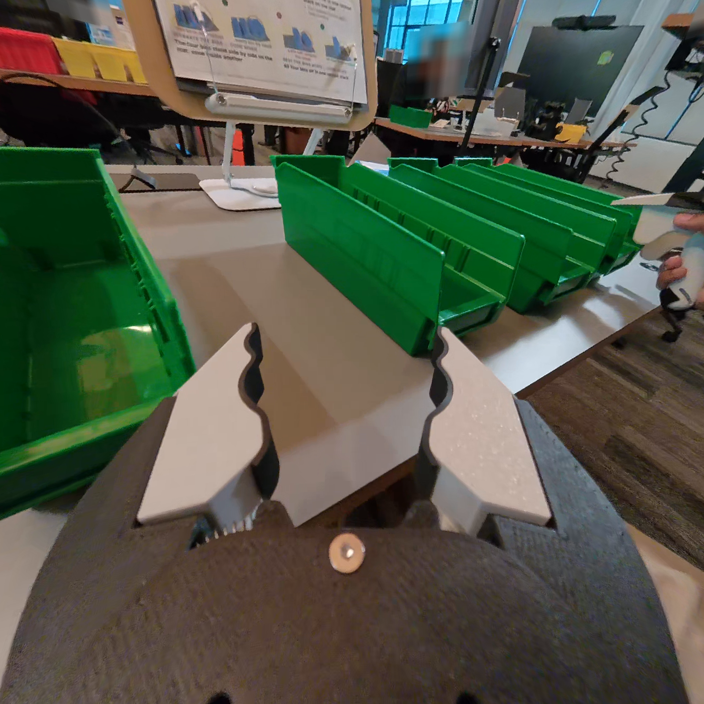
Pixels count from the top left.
The depth of the white stand at (279,108) is 16.0 in.
The white stand at (279,108) lies at a distance from the grey table at (312,312) of about 12.5 in.
The distance from the spot at (34,38) to the spot at (695,208) is 76.3 in.
Measured point to point, the spot at (657,546) and the spot at (574,19) are 278.9 in apart.
